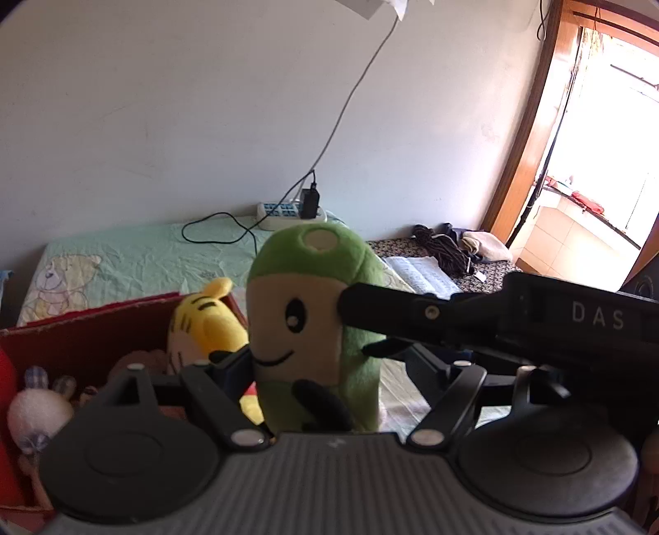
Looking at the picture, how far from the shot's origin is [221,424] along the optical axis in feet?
0.204

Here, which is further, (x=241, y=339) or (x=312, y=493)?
(x=241, y=339)

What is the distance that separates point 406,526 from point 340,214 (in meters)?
0.909

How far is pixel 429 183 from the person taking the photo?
3.427ft

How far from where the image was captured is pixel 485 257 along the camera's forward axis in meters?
1.159

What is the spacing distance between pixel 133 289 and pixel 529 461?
1.832 ft

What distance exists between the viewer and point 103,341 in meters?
0.247

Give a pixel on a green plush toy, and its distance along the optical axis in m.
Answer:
(312, 329), 0.113 m

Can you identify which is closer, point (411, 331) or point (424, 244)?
point (411, 331)

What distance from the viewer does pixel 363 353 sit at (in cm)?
11.6

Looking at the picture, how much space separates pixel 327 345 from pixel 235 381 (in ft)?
0.125

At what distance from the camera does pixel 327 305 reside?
0.113 meters

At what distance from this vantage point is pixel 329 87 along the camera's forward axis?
652 millimetres

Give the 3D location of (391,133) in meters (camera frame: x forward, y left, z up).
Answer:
(0.831, -0.152, 0.414)

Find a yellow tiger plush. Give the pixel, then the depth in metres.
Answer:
(205, 324), 0.232 metres

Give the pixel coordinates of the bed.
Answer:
(136, 255)

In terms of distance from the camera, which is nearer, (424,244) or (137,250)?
(137,250)

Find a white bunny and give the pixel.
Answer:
(39, 407)

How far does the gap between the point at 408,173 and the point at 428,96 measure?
0.272m

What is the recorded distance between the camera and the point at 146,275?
0.479 metres

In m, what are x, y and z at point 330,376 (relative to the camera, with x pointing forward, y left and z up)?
(0.111, 0.004, -0.039)

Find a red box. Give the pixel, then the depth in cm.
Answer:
[86, 333], 23.0 cm
